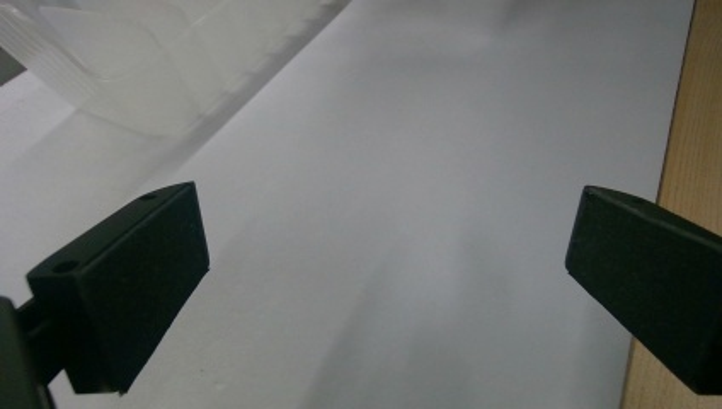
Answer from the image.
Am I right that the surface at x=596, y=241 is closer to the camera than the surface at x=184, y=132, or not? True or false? true
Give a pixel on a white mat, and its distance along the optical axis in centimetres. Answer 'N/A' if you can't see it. x=443, y=171, 18.3 cm
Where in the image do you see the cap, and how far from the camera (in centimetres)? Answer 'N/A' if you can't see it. N/A
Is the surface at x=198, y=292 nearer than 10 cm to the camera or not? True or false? false
